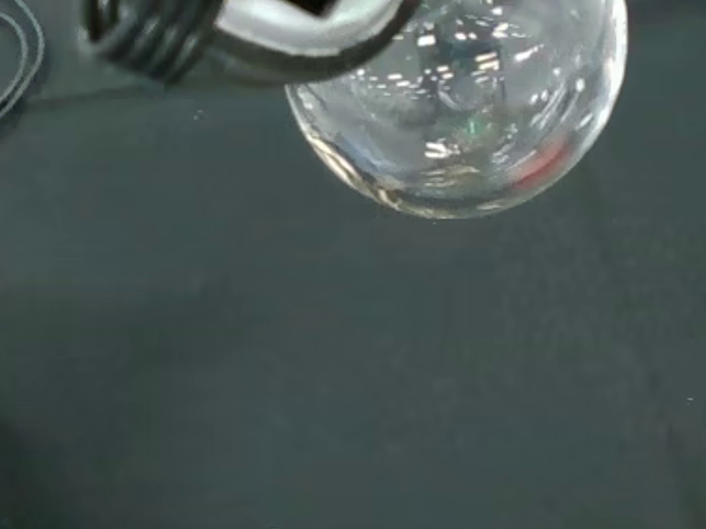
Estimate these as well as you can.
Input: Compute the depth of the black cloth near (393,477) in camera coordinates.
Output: The depth is 14.9 inches.
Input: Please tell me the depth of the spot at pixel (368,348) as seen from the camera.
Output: Maybe 16.5 inches.
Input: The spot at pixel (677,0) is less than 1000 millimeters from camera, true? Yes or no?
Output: Yes
